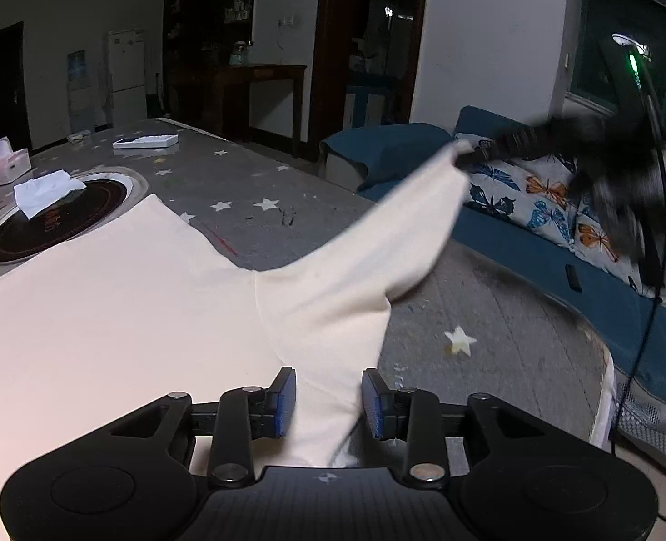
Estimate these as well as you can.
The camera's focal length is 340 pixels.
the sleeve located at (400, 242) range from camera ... 25.3 centimetres
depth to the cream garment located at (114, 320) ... 20.0 centimetres
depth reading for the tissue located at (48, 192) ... 39.9 centimetres
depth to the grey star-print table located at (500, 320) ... 24.7 centimetres
